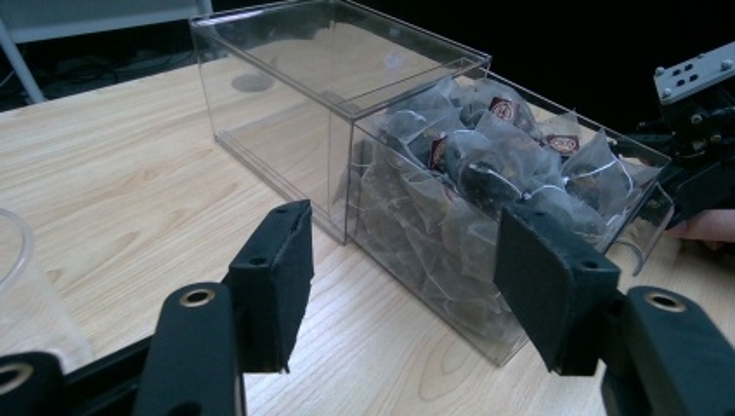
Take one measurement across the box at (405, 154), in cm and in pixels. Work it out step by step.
True span ≈ 18.8 cm
Opposite edges: (338, 240), (485, 53)
Apparent span = √((485 - 338)² + (240 - 53)²) = 238 px
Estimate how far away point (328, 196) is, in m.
0.268
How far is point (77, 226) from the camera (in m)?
0.274
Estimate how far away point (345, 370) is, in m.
0.219
